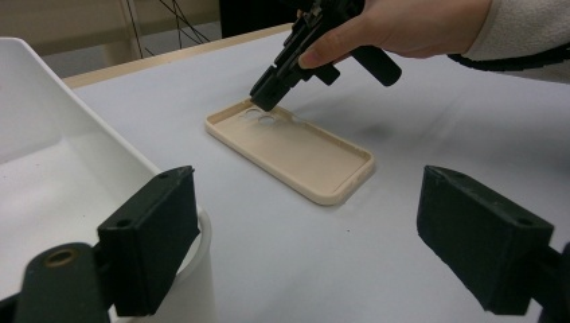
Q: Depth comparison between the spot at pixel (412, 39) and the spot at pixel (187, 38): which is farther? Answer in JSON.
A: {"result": "spot at pixel (187, 38)"}
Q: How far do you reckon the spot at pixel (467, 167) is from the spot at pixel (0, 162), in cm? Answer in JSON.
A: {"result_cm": 43.4}
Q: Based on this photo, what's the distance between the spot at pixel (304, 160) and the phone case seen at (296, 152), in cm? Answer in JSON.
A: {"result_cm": 1.5}
